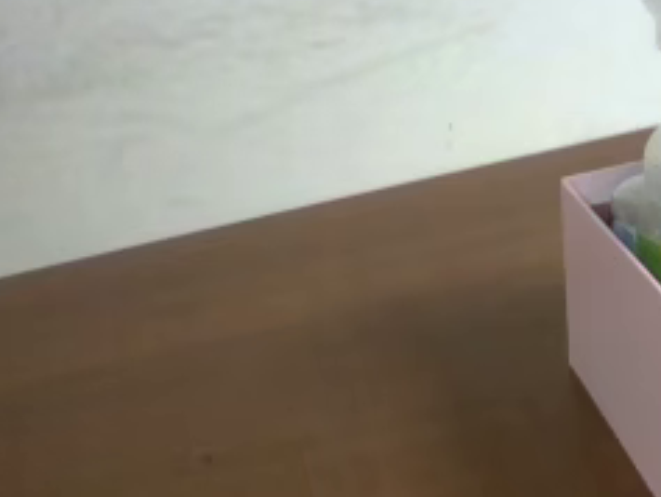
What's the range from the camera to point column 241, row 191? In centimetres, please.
63.1 cm
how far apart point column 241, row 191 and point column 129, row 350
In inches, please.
6.6 in
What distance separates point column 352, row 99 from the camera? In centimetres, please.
61.3 cm
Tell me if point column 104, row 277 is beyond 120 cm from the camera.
nope
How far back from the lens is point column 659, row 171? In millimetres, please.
302 mm
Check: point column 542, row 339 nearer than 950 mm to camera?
yep
